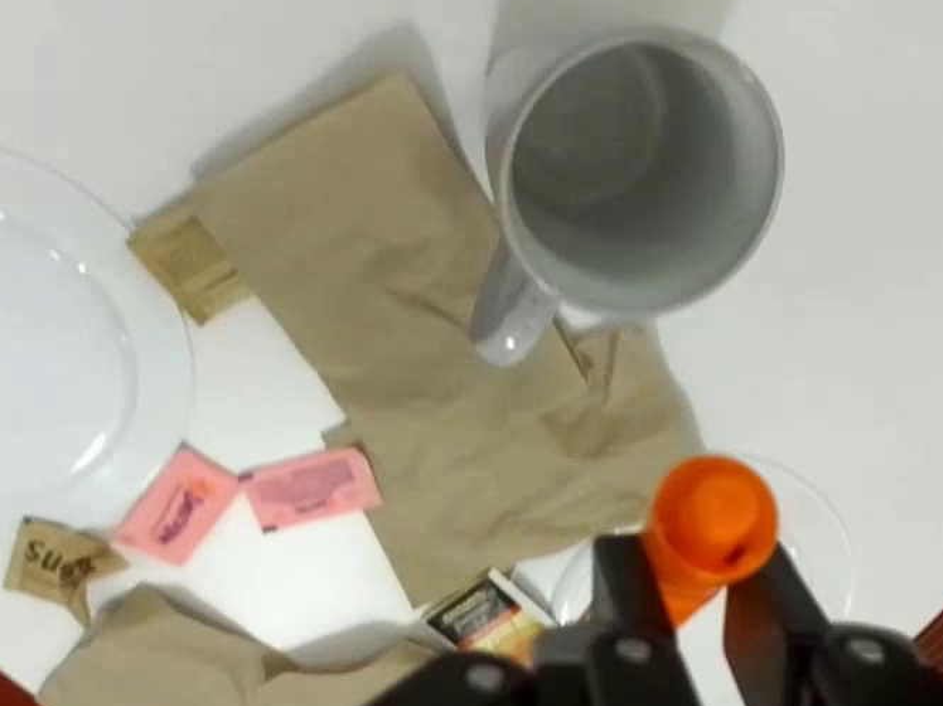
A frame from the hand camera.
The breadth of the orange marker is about 0.02 m.
